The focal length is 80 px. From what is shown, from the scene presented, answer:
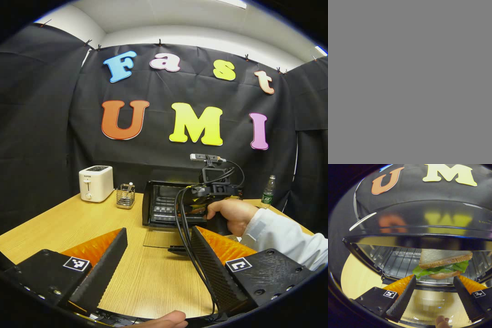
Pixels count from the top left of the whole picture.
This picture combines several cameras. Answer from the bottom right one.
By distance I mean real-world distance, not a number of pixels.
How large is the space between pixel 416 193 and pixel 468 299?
56.0 centimetres

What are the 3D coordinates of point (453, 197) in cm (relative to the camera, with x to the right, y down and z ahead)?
(22.2, -33.8, 30.2)

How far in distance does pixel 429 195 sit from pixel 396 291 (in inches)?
20.43

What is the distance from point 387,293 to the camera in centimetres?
7.5

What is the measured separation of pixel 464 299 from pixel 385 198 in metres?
0.627

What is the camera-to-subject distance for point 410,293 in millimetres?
102

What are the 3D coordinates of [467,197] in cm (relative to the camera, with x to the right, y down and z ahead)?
(30.5, -34.5, 25.2)

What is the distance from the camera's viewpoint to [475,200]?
23.2 centimetres

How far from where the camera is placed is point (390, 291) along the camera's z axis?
0.272ft

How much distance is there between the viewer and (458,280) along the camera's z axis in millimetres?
101

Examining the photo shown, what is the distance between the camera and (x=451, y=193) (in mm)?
285

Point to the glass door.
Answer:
(431, 303)

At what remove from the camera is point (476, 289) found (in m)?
0.054

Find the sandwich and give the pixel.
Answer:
(442, 264)

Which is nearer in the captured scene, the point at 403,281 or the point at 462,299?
the point at 462,299

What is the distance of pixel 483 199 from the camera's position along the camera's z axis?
0.630ft

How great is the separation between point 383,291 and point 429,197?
51.7 cm
